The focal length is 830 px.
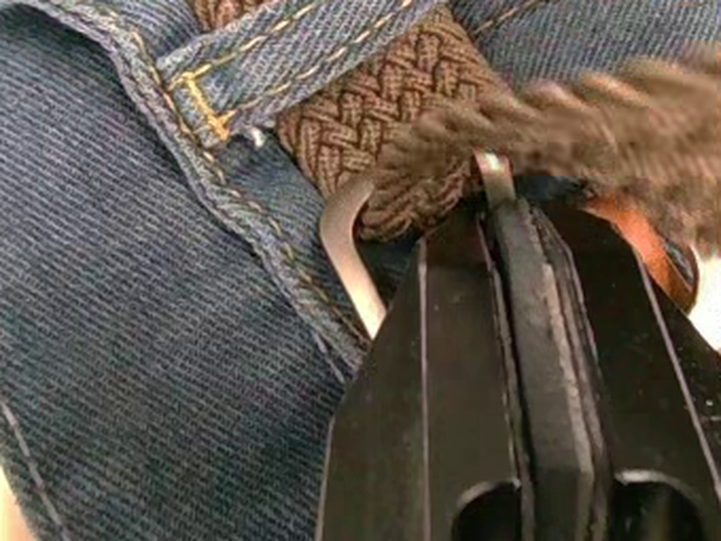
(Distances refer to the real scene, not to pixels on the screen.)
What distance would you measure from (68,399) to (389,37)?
5.8 centimetres

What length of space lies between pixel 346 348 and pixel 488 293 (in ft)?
0.107

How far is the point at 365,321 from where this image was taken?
0.322ft

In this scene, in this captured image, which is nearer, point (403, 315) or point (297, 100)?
point (403, 315)

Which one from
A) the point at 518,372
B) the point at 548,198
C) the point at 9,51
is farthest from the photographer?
the point at 9,51

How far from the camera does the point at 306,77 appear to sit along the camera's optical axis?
0.103 m

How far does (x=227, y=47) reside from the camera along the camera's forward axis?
10.2 cm

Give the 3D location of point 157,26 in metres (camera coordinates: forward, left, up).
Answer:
(0.104, 0.025, 0.031)

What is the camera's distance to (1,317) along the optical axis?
106 mm

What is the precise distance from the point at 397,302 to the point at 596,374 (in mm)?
19

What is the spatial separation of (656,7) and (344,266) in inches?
2.37

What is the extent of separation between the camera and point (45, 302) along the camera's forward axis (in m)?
0.107

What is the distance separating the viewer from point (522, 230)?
8.1 centimetres

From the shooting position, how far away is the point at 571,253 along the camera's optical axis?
7.6cm

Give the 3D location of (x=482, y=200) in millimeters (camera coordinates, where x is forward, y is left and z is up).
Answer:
(90, -13, 8)

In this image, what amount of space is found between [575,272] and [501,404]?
0.017 meters

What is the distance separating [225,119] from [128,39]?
0.015m

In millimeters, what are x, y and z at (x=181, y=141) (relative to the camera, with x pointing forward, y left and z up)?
(104, 22, 16)

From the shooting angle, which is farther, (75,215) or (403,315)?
(75,215)

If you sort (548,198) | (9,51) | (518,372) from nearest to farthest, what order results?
(518,372)
(548,198)
(9,51)

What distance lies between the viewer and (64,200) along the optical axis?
110 mm

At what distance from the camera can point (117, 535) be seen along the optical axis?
0.321 ft
